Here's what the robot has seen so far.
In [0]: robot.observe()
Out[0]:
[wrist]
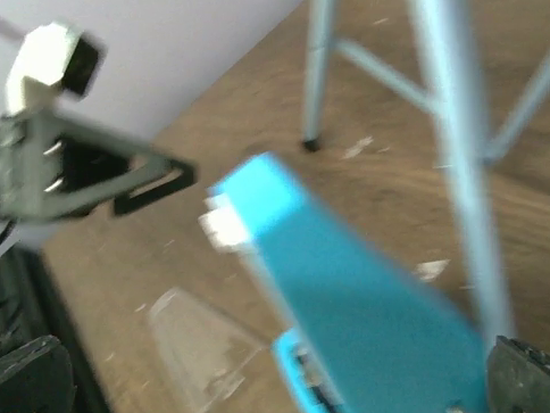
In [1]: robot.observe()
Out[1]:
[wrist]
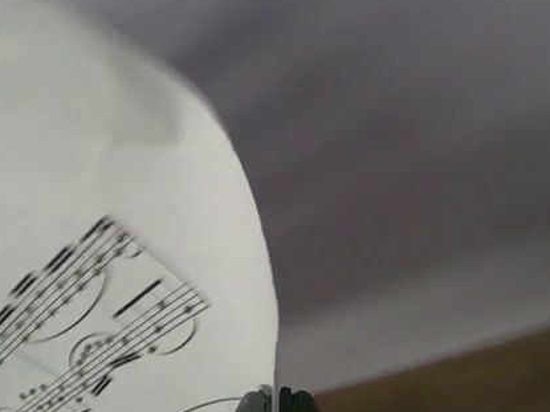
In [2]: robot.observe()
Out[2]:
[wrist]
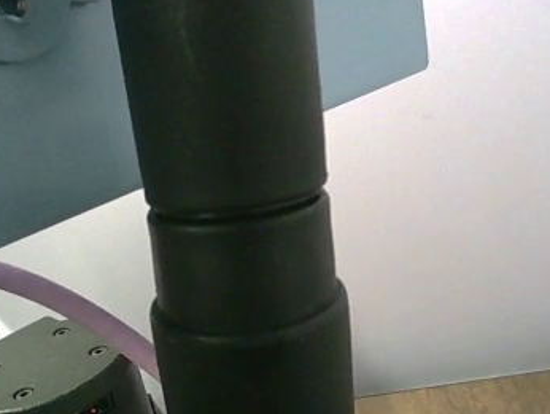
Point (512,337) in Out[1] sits 0.562 m from the camera.
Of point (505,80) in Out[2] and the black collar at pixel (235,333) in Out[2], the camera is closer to the black collar at pixel (235,333) in Out[2].
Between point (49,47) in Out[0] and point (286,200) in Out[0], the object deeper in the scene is point (49,47) in Out[0].
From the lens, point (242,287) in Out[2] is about 0.068 m away.
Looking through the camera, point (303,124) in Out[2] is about 0.069 m away.
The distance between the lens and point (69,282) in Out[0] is 0.548 m.
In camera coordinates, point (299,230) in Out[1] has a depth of 0.542 m.
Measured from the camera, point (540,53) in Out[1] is 0.392 m away.
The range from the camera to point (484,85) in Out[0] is 0.426 m.
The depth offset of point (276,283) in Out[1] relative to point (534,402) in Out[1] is 0.103 m.
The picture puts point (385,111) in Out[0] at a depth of 0.472 m.
